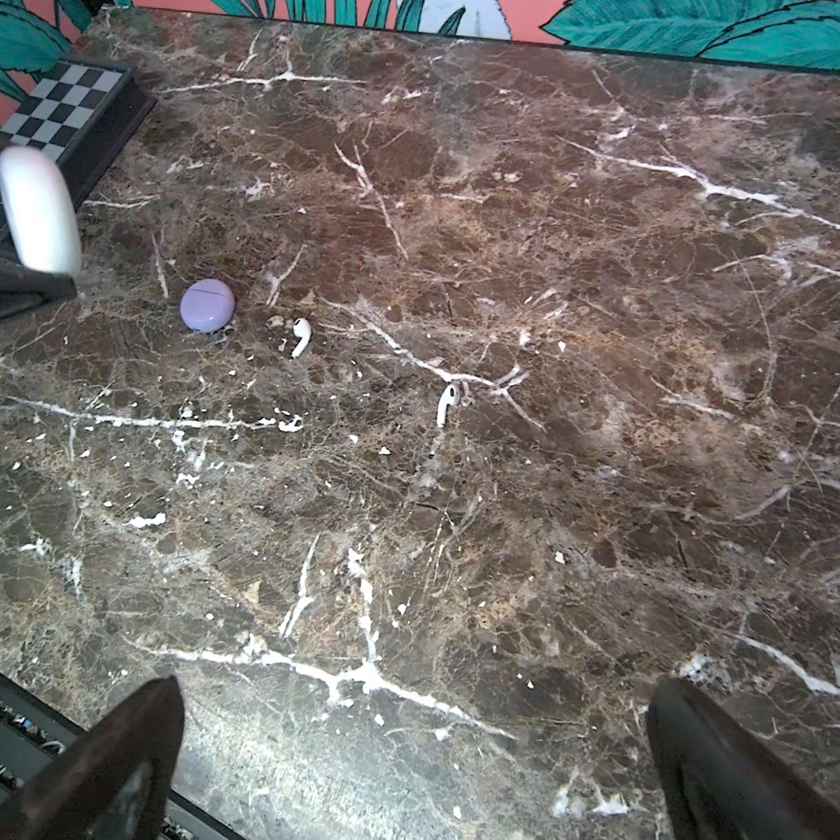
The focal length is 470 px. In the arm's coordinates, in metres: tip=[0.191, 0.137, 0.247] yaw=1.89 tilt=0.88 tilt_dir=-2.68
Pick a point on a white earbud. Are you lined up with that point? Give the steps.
White earbud: at (300, 337)
Going straight down, the gripper lands at: (466, 665)
Offset right in the image ~ -0.136 m
Offset up in the image ~ 0.252 m
Image right, in the arm's axes = (cos(yaw), sin(yaw)) = (cos(1.89), sin(1.89)) = (-0.314, 0.949)
Image up, in the arm's axes = (-sin(yaw), cos(yaw)) = (-0.949, -0.314)
Move = offset right * image right + offset up * image up = -0.136 * (-0.314, 0.949) + 0.252 * (-0.949, -0.314) = (-0.196, -0.208) m
New position = tip + move = (0.191, 0.137) + (-0.196, -0.208) = (-0.005, -0.071) m
Length of the move = sqrt((-0.196)**2 + (-0.208)**2) = 0.286 m
Lined up (within 0.02 m)? 0.286 >= 0.02, so no
